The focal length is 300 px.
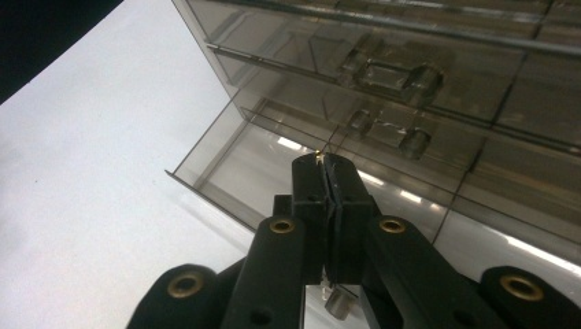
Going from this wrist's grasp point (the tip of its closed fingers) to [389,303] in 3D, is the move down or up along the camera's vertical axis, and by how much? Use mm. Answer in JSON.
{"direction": "down", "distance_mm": 26}

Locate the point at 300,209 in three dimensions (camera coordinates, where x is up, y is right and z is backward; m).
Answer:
(-0.012, 0.003, -0.079)

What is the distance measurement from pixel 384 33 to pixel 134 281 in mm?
194

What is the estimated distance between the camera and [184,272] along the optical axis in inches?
2.39

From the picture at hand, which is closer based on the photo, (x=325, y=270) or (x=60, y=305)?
(x=325, y=270)

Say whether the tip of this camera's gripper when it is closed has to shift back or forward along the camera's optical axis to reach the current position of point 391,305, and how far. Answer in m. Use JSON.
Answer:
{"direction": "back", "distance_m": 0.044}

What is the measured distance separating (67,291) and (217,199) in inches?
4.51

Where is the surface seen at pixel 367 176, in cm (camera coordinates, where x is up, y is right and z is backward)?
(-0.7, 4.6, -17.6)

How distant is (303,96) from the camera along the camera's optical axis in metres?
0.155

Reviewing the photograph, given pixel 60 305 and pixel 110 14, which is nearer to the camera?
pixel 60 305

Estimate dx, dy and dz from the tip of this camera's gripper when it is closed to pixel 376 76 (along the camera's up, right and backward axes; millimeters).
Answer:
(40, 24, 0)

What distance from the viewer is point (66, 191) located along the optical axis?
0.801 ft

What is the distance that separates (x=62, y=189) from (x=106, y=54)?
0.604 ft

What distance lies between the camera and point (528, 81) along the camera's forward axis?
0.082 m

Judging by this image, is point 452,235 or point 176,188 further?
point 176,188

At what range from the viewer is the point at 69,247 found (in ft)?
0.698

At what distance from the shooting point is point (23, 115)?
1.068 feet

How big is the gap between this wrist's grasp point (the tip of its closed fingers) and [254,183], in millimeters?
93

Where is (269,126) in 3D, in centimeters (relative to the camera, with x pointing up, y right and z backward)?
(2.6, -1.5, -21.1)

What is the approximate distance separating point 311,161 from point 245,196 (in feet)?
0.318

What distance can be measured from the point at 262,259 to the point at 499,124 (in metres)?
0.090

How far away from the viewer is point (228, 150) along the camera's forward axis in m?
0.215

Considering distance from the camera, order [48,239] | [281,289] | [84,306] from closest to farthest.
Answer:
[281,289] → [84,306] → [48,239]

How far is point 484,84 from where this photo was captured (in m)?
0.090

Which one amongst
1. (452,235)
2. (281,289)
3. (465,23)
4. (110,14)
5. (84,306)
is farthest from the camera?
(110,14)

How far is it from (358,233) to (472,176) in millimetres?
79

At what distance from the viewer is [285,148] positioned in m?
0.206
